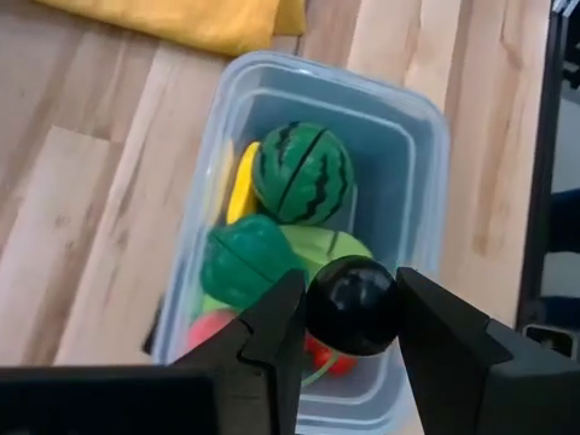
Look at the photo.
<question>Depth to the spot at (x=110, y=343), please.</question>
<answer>Roughly 9.7 inches.</answer>
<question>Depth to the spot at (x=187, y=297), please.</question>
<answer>Roughly 7.1 inches.</answer>
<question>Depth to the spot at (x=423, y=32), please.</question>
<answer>Roughly 12.7 inches.</answer>
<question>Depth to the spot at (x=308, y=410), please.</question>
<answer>Roughly 7.5 inches.</answer>
